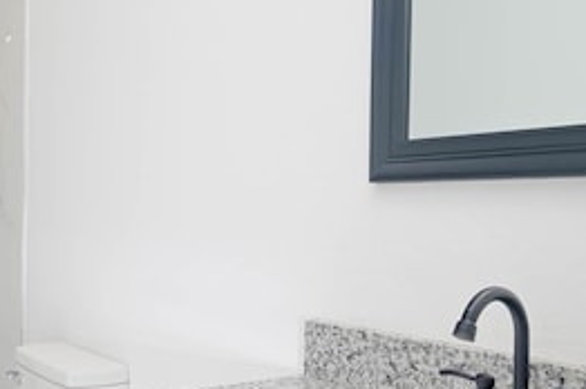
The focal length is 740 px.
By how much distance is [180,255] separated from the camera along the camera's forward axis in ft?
5.78

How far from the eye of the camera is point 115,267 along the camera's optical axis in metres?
1.99

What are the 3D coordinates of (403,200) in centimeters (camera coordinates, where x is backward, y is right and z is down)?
(-130, 18, 1)

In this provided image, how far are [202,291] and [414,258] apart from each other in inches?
23.4

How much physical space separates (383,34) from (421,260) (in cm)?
39

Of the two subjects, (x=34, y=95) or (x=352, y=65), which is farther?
(x=34, y=95)

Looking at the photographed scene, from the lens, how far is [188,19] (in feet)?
5.70

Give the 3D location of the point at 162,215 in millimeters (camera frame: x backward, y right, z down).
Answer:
(-1822, -331, 53)

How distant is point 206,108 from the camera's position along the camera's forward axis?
5.53 ft

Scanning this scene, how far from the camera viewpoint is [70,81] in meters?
2.20

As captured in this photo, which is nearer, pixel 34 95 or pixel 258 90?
pixel 258 90

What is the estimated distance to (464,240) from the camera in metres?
1.21

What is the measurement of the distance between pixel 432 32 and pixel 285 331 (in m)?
0.62

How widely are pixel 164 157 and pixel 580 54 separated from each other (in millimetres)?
1003

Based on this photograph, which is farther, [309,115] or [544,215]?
[309,115]

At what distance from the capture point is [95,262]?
2.07m

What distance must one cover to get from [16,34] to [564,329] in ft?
6.87

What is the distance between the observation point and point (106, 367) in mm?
1880

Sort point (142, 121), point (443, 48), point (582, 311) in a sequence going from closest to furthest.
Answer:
point (582, 311)
point (443, 48)
point (142, 121)

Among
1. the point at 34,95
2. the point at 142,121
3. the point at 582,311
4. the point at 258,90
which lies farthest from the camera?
the point at 34,95

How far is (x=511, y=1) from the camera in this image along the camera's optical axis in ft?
3.94

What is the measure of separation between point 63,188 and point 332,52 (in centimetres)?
115

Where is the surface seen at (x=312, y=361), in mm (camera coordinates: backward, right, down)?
(-1372, 29, 306)
